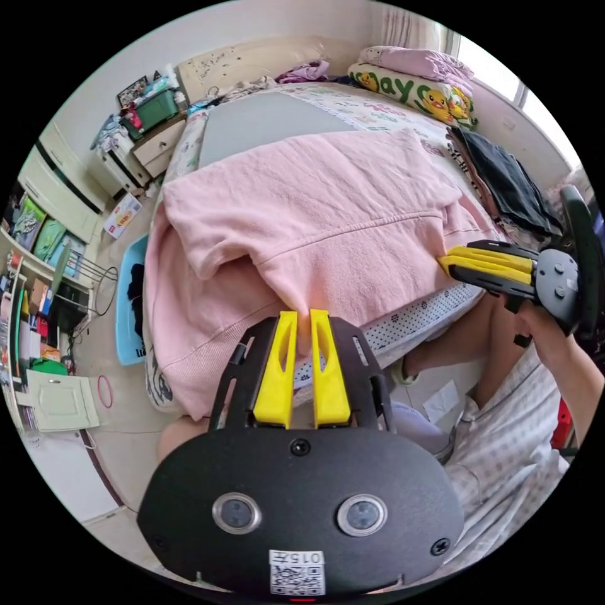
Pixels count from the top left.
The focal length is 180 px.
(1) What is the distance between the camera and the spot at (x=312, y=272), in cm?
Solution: About 15.1 cm
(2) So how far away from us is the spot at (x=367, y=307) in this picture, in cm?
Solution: About 15.7 cm
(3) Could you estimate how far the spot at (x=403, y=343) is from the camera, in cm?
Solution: About 17.5 cm
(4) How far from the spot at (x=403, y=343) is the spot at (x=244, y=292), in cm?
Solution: About 17.3 cm
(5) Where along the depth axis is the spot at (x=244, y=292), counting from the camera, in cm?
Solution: About 15.4 cm
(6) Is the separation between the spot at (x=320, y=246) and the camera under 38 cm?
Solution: Yes
